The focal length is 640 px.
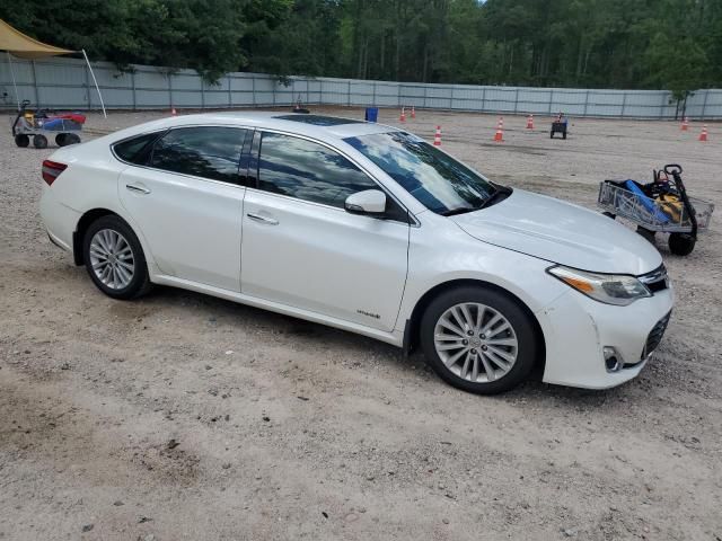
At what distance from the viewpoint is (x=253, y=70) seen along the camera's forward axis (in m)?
45.1

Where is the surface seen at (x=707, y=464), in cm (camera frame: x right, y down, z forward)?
(183, 103, 338)

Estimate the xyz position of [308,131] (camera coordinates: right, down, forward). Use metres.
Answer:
(-0.37, -0.99, 4.57)

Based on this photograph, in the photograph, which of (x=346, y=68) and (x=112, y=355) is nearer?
(x=112, y=355)

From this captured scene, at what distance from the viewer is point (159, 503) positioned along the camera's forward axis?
2920mm

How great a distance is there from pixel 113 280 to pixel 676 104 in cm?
5403

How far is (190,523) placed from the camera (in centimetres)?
280

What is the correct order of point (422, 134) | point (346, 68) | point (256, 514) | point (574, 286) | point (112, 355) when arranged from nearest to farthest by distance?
point (256, 514), point (574, 286), point (112, 355), point (422, 134), point (346, 68)

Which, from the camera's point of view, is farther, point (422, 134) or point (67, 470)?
point (422, 134)

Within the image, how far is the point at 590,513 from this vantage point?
2.97 meters

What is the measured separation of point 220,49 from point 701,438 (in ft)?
125

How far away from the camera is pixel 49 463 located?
3.17 metres

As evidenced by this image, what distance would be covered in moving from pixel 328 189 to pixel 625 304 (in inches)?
79.3

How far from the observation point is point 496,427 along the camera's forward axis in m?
3.66

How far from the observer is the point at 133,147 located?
16.9ft

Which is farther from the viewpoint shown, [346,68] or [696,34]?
[346,68]

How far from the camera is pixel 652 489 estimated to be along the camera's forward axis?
3172mm

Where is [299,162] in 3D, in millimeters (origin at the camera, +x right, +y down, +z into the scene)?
(-430, -753, 4473)

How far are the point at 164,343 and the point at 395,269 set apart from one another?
1791 millimetres

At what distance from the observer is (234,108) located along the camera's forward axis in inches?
1591

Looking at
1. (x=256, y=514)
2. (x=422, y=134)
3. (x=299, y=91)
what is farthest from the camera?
(x=299, y=91)

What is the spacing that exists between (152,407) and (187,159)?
6.64 ft

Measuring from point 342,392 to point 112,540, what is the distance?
5.42 feet
